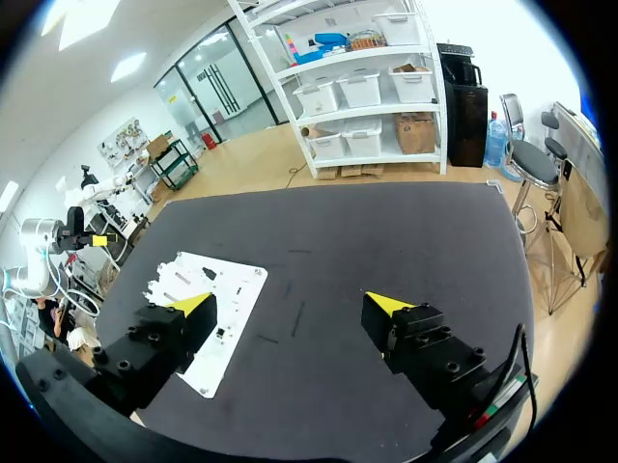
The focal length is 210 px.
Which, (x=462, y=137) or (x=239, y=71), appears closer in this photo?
(x=462, y=137)

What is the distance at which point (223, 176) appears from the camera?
243.9 centimetres

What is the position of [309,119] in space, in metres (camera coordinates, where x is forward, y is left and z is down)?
(1.293, -0.081, -0.745)

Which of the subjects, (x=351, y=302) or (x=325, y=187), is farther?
(x=325, y=187)

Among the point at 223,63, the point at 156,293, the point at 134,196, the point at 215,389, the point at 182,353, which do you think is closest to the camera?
the point at 182,353

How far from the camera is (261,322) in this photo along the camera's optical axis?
29.5 cm

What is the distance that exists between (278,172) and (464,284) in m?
1.895

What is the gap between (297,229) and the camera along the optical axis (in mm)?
405

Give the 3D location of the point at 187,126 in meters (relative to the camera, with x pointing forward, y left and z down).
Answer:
(3.348, 2.222, -1.996)

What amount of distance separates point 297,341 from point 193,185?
3.000 m

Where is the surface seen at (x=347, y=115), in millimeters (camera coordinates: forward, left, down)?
(1182, -324, -728)

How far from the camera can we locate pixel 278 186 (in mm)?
1791

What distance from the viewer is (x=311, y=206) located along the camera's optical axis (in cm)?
43.5

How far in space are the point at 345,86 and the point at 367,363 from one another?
1.378m

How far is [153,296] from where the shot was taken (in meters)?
0.424

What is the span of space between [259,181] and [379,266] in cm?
182.9

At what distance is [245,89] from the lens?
2.638 m

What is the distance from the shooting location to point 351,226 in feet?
1.187

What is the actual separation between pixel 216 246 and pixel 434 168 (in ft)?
5.007

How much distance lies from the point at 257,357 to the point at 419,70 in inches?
57.05

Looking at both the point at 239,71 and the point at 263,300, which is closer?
the point at 263,300

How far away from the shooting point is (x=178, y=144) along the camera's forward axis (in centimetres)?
307.2

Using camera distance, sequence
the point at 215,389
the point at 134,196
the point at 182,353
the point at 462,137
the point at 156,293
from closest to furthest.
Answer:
the point at 182,353
the point at 215,389
the point at 156,293
the point at 462,137
the point at 134,196
